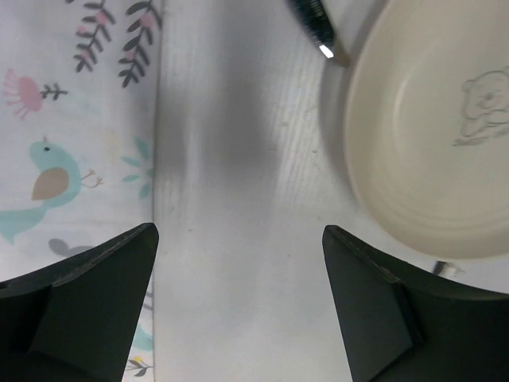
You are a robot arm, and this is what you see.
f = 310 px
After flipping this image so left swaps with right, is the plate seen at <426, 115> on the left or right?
left

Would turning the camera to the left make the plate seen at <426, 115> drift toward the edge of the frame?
yes

